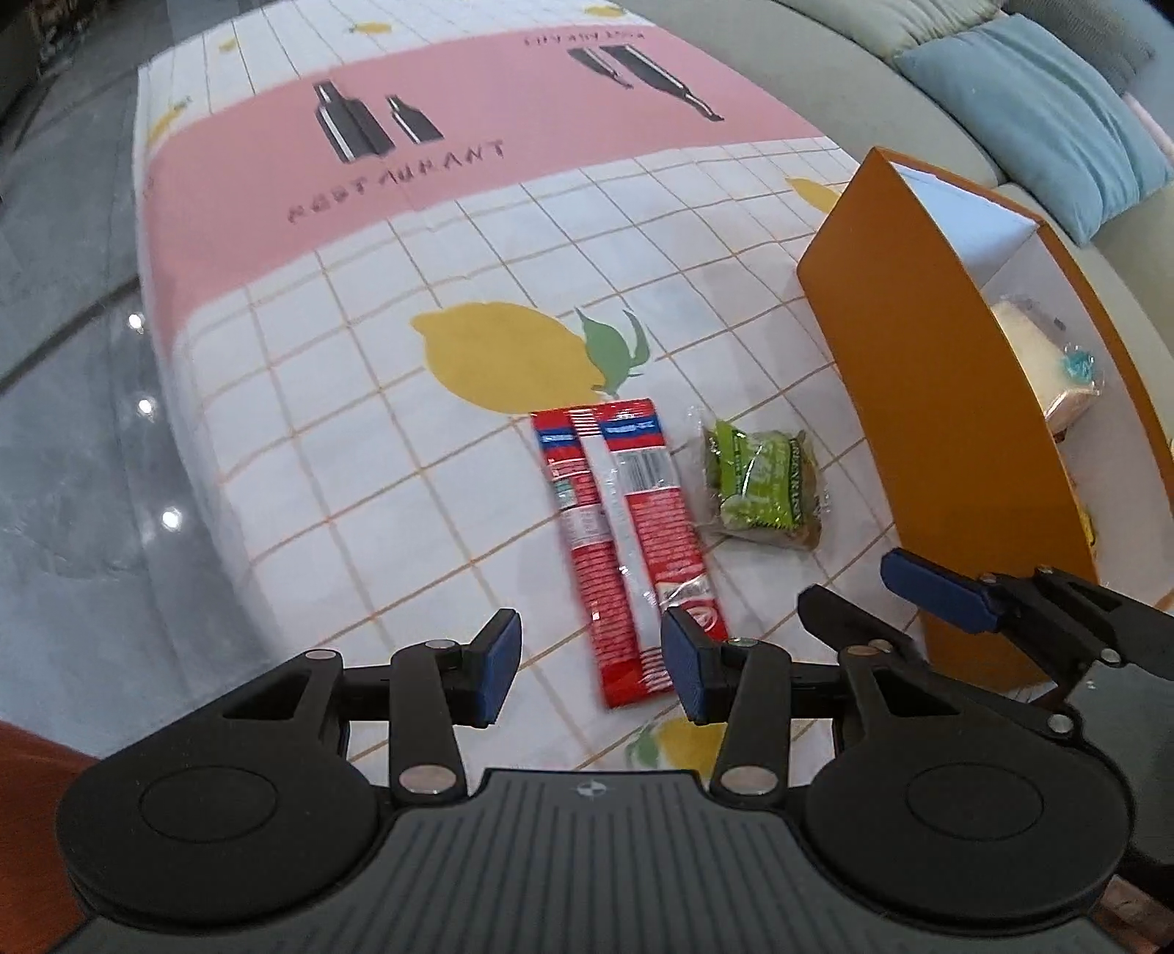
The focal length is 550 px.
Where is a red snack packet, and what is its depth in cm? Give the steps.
Pixel: (613, 475)
Edges: (572, 560), (692, 529)
Size in pixels = √((692 - 572)² + (560 - 529)²) = 124 px
True size ≈ 5.6 cm
Distance = focal length × true size / size in pixels = 550 × 5.6 / 124 = 24.8 cm
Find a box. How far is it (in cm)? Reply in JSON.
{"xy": [902, 276], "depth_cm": 24.1}
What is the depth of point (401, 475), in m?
0.238
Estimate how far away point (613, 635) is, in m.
0.219
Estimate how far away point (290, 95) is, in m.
0.350
